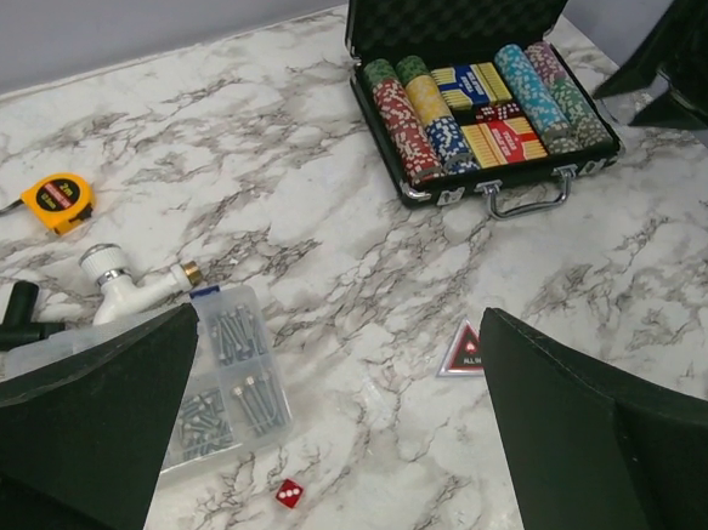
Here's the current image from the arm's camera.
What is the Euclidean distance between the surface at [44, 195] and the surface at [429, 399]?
approximately 42.3 cm
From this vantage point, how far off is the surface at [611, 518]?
approximately 7.5 cm
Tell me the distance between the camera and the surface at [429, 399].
approximately 44.4 cm
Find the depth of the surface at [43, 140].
approximately 51.9 cm
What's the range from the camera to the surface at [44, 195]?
approximately 46.5 cm
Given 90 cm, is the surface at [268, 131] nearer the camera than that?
yes
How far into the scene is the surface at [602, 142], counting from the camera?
approximately 56.8 cm
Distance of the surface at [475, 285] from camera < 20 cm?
no
